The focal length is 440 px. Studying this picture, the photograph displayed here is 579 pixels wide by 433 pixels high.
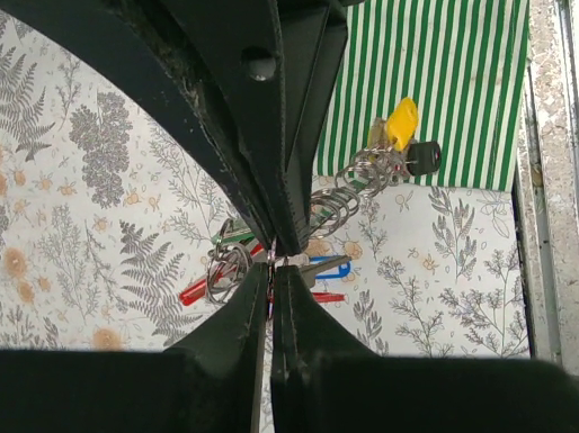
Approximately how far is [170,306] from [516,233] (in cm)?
36.1

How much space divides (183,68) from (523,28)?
324mm

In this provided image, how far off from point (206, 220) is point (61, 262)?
0.220 meters

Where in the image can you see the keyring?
(343, 203)

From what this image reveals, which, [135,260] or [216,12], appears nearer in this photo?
[216,12]

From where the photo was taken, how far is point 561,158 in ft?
1.145

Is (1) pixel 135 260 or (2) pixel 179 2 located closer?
(2) pixel 179 2

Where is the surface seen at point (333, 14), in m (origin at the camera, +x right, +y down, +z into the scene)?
(0.014, -0.062, 0.134)

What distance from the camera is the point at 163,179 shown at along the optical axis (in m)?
0.472

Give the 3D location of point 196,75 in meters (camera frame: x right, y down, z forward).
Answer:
(-0.021, -0.031, 0.097)

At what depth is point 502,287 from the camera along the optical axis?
14.91 inches

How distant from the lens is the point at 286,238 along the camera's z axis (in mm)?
143

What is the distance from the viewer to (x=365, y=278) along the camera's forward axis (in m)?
0.417

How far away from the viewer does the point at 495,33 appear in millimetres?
339

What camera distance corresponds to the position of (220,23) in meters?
0.080

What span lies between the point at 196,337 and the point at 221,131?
5.2 cm

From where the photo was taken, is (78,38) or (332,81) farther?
(332,81)

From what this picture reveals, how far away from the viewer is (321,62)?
0.468 ft
